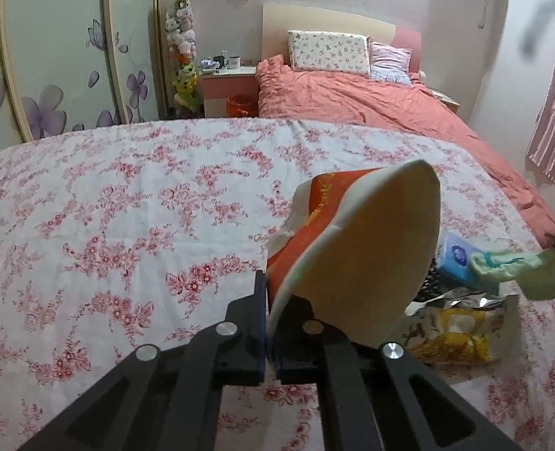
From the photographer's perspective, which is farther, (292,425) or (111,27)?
(111,27)

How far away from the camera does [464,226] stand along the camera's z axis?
240mm

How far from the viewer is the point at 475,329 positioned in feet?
0.42

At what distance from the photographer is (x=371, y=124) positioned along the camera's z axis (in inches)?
41.40

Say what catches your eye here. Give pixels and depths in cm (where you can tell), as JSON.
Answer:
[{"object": "blue tissue pack", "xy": [456, 259], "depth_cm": 18.0}, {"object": "pale green cloth", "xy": [521, 270]}, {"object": "flowered tablecloth", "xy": [104, 236], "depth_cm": 19.7}]

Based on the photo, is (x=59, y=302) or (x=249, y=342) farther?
(x=59, y=302)

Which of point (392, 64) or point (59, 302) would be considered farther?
point (392, 64)

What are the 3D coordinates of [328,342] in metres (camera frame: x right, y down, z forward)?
(0.015, 0.034, 0.068)

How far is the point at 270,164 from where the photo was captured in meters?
0.29

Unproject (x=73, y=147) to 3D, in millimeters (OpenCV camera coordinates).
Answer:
(-340, -128, 314)

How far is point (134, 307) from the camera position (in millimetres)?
156

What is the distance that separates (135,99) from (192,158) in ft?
5.26

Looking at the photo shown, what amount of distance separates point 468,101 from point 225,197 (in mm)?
3332

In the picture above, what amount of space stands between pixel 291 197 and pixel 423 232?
173 millimetres

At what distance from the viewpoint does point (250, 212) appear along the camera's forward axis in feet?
0.76

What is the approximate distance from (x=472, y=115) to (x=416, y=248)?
136.59 inches

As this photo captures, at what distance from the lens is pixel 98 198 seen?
23.1cm

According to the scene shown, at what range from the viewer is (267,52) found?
5.660 ft
